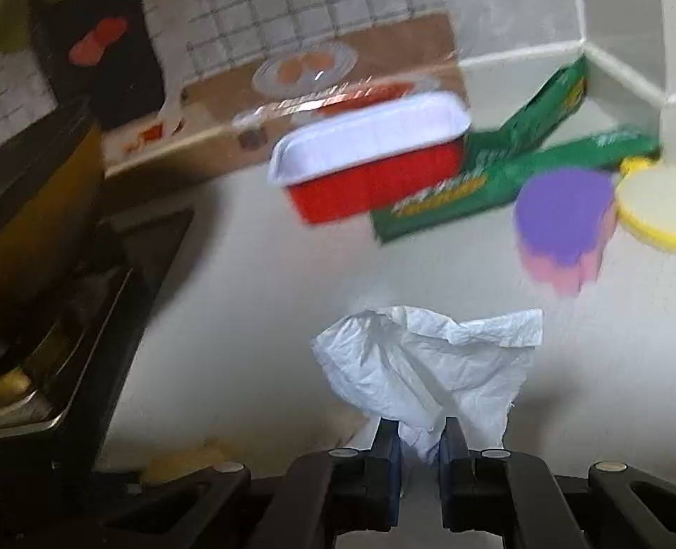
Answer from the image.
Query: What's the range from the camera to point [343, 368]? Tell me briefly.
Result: In this image, the depth of point [343, 368] is roughly 13.7cm.
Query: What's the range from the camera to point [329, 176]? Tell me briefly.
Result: In this image, the depth of point [329, 176] is roughly 42.7cm.
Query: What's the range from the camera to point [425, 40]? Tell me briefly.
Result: In this image, the depth of point [425, 40] is roughly 53.5cm.
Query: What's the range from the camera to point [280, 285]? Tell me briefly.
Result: In this image, the depth of point [280, 285] is roughly 41.1cm.
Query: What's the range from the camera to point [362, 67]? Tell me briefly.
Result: In this image, the depth of point [362, 67] is roughly 55.8cm.
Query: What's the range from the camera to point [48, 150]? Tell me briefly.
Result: In this image, the depth of point [48, 150] is roughly 31.8cm.
